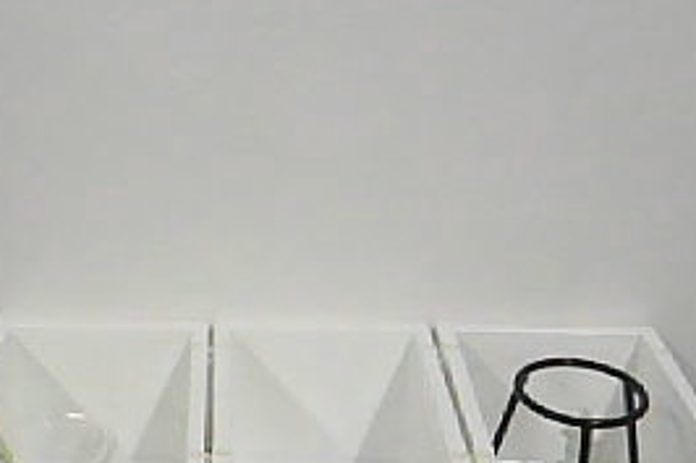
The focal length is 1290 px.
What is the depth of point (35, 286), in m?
0.91
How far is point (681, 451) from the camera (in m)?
0.83
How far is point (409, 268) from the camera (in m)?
0.90
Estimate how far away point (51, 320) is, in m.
0.92
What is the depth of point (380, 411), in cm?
93.4
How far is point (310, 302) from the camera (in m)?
0.91
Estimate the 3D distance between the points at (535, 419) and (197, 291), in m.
0.26
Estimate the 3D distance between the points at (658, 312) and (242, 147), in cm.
32.1
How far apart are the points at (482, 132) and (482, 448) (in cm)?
22.0
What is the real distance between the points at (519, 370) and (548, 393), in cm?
3.2
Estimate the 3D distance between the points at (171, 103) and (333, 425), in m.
0.26
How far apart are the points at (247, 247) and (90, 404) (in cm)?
16.4
